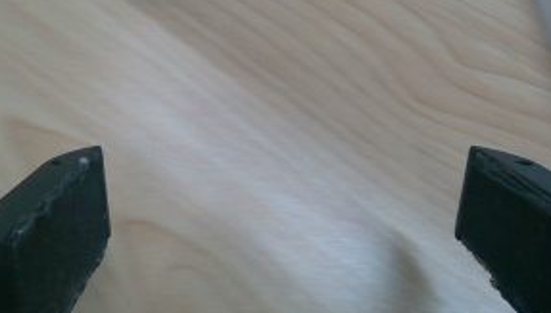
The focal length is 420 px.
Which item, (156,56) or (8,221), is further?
(156,56)

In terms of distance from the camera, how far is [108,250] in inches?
4.65

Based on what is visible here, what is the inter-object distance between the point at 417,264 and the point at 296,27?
0.310ft

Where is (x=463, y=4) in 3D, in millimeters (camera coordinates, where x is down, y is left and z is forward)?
(-61, -75, 170)

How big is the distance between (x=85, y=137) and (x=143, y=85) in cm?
2.7

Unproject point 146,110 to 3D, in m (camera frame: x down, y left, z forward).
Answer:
(-0.016, 0.045, 0.141)

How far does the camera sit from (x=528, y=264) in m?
0.076

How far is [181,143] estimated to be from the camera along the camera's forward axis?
13.6cm

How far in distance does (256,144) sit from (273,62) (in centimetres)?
3.5

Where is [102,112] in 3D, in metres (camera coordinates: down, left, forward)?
(-0.015, 0.060, 0.140)

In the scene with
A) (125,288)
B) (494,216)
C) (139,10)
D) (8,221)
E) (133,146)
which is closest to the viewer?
(8,221)

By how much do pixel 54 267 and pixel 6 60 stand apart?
11.6 centimetres

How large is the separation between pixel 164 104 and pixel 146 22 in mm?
41

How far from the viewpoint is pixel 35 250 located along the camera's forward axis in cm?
6.2

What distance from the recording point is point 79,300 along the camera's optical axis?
0.111m

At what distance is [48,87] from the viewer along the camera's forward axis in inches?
5.65

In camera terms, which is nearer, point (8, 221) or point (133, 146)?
point (8, 221)

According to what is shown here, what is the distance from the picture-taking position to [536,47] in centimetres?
16.1

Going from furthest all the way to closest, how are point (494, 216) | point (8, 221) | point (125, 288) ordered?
point (125, 288)
point (494, 216)
point (8, 221)

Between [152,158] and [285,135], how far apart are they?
0.044 m

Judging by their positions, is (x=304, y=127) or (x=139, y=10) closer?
(x=304, y=127)

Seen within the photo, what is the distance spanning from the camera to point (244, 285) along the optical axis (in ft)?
0.381

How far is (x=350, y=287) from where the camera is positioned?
11.8 cm
